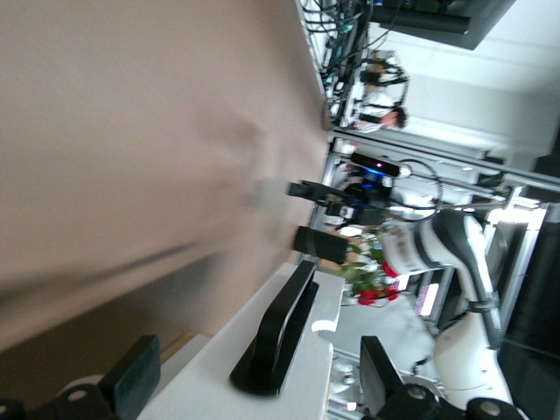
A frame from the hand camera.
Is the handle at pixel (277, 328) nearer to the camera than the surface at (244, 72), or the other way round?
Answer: the handle at pixel (277, 328)
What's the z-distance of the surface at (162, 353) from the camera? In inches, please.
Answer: 16.2 inches
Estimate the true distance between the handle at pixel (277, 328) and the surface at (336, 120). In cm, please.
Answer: 133.7 centimeters
